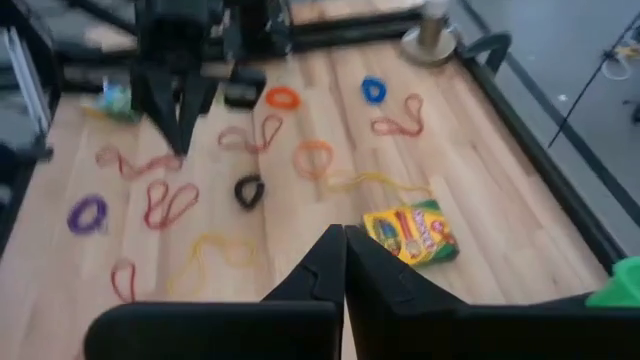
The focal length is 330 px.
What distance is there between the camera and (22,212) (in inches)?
17.36

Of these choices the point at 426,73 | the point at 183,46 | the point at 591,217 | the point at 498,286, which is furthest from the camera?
the point at 426,73

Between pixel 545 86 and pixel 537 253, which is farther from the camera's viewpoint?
pixel 545 86

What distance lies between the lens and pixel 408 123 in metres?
0.514

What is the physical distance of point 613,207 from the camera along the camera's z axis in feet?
4.369

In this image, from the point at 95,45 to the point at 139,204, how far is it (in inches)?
15.51

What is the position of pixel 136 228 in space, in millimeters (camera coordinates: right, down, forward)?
(-238, 61, 423)

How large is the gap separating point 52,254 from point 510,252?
1.879 feet

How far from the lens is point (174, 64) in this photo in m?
0.302

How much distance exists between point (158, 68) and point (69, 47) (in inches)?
18.04

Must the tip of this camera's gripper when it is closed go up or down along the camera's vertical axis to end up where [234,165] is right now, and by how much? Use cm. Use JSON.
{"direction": "up", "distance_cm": 4.3}

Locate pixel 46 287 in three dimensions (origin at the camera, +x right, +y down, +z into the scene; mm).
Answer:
(-324, 126, 383)

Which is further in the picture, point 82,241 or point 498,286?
point 82,241

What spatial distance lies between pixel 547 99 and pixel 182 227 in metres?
1.980

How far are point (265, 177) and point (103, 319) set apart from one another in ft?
1.415

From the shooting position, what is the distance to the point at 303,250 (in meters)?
0.401

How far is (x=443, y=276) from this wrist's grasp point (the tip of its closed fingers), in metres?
0.317

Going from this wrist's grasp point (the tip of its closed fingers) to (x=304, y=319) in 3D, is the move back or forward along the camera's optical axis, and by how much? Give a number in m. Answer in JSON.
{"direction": "back", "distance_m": 0.075}

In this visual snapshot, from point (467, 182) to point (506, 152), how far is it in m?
0.088

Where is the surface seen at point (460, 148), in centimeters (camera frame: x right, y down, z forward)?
(21.5, -5.0, 48.4)

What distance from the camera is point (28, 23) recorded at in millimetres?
507

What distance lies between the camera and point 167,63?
299mm

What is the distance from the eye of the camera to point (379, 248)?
0.086 metres

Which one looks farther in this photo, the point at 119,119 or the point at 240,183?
the point at 119,119

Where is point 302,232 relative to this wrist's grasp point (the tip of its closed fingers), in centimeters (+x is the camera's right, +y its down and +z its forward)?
(-2.9, 4.6, 30.6)

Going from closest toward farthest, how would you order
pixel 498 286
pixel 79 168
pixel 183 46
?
pixel 183 46, pixel 498 286, pixel 79 168

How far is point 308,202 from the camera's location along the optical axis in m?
0.439
